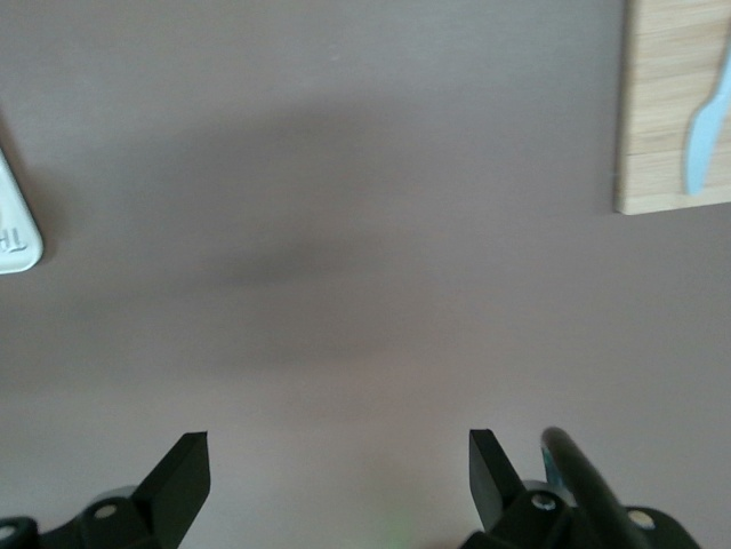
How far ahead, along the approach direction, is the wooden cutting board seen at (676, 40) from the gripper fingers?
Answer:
20.8 cm
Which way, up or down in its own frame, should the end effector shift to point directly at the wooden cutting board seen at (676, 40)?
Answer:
up
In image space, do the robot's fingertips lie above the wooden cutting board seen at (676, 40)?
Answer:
no
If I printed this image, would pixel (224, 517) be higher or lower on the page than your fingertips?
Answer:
lower
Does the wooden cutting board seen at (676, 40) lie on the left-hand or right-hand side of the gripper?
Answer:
right
